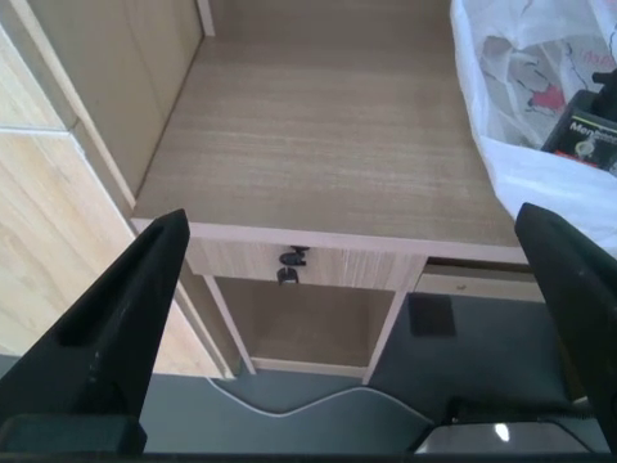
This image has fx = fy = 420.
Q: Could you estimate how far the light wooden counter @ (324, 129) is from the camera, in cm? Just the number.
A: 51.0
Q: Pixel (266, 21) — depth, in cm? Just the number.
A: 64.7
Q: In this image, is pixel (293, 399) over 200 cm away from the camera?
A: No
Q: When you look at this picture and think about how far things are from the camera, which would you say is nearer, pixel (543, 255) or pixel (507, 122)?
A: pixel (543, 255)
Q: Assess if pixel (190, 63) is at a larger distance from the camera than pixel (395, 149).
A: Yes
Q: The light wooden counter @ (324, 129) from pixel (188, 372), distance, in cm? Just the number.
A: 75.5
